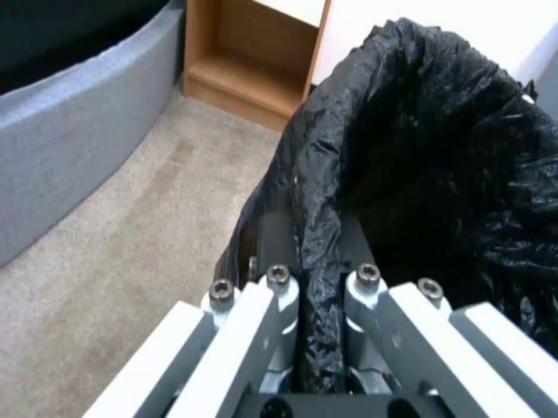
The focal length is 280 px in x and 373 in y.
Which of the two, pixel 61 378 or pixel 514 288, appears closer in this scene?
pixel 514 288

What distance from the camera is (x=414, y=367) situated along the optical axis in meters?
0.067

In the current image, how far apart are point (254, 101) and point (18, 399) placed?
0.750 metres

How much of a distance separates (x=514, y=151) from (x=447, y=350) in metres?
0.180

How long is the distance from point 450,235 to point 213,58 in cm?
96.6

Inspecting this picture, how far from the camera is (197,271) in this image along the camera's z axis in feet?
1.795

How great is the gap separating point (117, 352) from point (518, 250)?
0.491 meters

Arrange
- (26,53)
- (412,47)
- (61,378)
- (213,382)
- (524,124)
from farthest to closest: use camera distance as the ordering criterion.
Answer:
1. (26,53)
2. (61,378)
3. (524,124)
4. (412,47)
5. (213,382)

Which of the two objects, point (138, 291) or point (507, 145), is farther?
point (138, 291)

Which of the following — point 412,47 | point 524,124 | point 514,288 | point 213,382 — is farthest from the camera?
point 514,288

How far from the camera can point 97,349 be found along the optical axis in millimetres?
422

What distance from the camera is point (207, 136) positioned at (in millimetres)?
831

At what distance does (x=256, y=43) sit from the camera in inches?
43.86

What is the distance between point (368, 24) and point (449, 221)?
3.280 ft

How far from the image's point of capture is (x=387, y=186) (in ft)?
0.685

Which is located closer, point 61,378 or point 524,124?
point 524,124

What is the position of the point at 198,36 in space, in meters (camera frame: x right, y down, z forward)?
(-0.255, -0.408, 0.909)

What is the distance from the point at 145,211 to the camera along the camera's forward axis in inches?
23.74

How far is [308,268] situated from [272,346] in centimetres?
2.2

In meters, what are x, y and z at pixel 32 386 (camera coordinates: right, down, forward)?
(-0.324, 0.178, 0.374)

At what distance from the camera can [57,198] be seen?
1.677ft

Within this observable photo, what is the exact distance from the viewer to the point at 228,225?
641mm

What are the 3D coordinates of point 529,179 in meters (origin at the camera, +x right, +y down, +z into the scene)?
(0.165, -0.014, 0.185)
